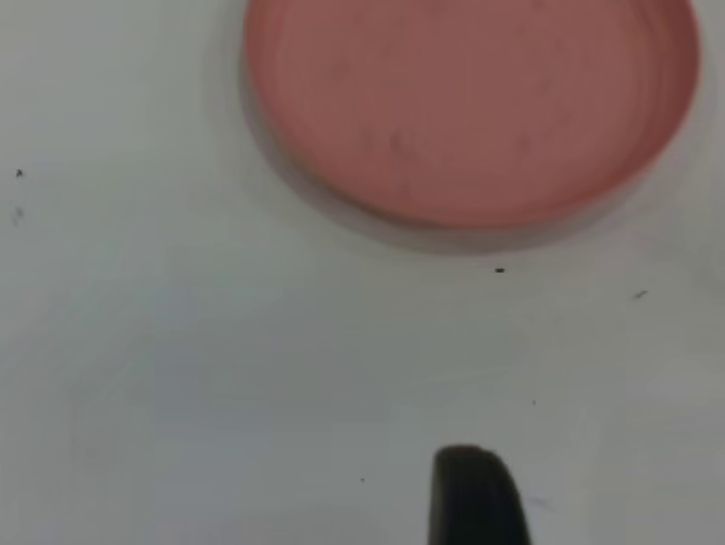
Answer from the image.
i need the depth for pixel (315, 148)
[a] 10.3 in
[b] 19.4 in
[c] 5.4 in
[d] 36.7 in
b

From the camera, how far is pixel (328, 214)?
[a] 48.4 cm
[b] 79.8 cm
a

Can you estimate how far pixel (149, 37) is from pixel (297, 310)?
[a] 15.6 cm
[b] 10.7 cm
a

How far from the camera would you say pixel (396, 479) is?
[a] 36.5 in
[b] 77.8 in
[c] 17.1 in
c

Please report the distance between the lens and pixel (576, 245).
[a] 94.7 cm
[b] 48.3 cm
b

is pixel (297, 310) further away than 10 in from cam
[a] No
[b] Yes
b

